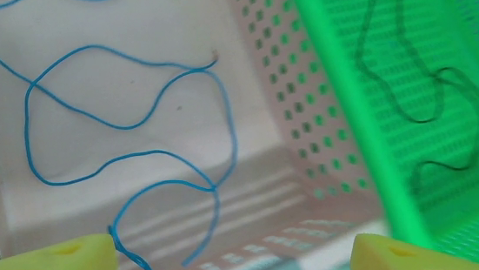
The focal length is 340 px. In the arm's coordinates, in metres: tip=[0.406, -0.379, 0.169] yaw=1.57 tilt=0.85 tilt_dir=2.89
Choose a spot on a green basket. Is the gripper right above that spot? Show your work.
Green basket: pixel (404, 30)
Going straight down, the gripper lands at: (175, 254)
Error right in the image ≈ 0.208 m
Error up in the image ≈ 0.201 m
Image right, in the arm's axes = (cos(yaw), sin(yaw)) = (cos(1.57), sin(1.57)) = (0.001, 1.000)
Image up, in the arm's axes = (-sin(yaw), cos(yaw)) = (-1.000, 0.001)
Move = error right · image right + error up · image up = 0.208 · (0.001, 1.000) + 0.201 · (-1.000, 0.001) = (-0.201, 0.208) m
New position = tip + move = (0.406, -0.379) + (-0.201, 0.208) = (0.205, -0.171) m
Length of the move = √((-0.201)² + 0.208²) = 0.289 m
Lined up (within 0.02 m)? 0.289 ≥ 0.02, so no
